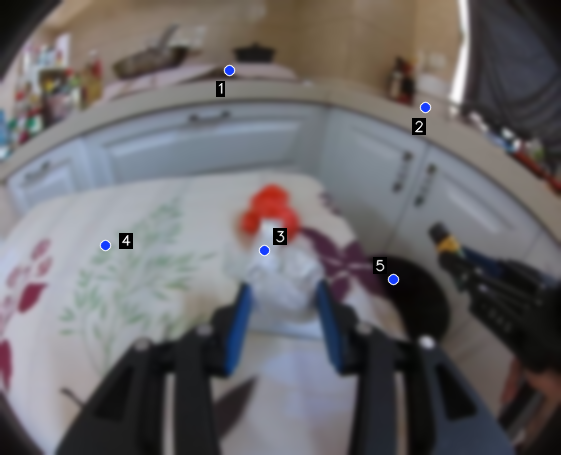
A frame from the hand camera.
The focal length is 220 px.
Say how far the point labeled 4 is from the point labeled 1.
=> 566 mm
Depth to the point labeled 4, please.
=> 209 mm
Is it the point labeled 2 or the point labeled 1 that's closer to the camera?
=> the point labeled 1
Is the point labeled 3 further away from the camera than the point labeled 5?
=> no
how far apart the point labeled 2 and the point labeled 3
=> 945 mm
